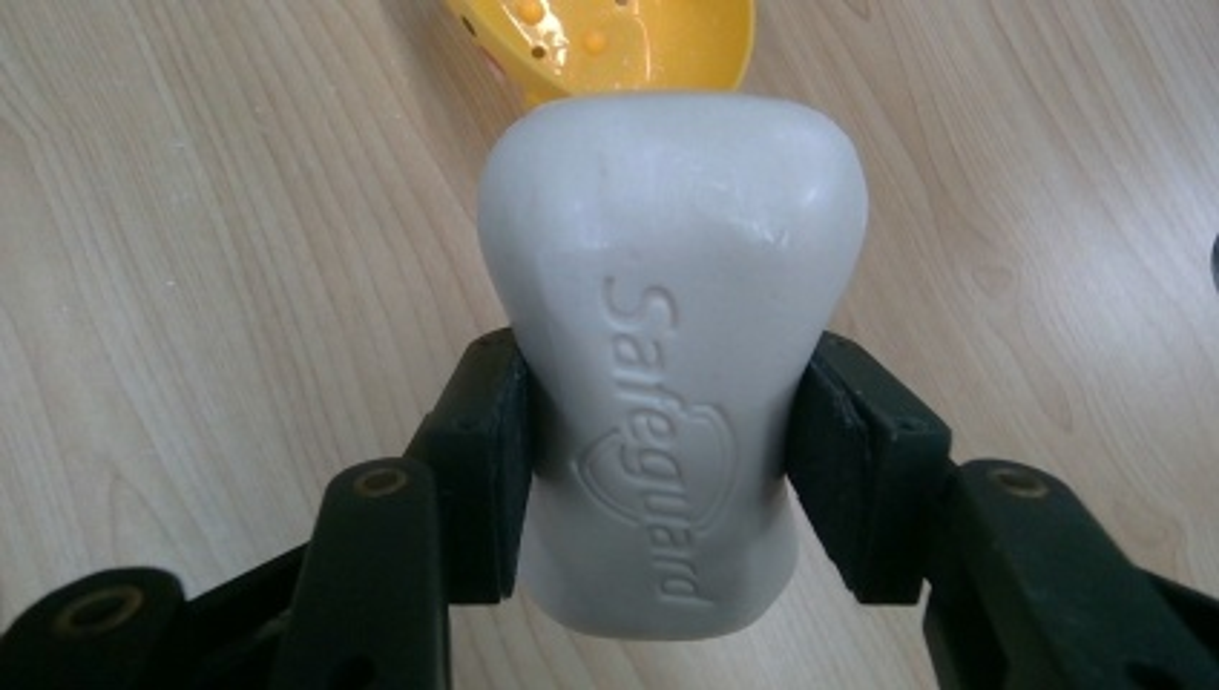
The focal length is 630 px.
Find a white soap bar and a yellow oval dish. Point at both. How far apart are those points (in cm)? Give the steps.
White soap bar: pixel (674, 202), depth ≈ 7.2 cm
Yellow oval dish: pixel (570, 47), depth ≈ 17.5 cm
Offset across the image ≈ 6.9 cm
Depth offset = 17.5 - 7.2 = 10.3 cm
Distance = sqrt(offset across the image^2 + depth offset^2) = sqrt(6.9^2 + 10.3^2) = 12.4 cm
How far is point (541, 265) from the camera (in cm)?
7.7
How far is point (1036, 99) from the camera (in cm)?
23.2
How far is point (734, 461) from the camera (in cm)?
8.6
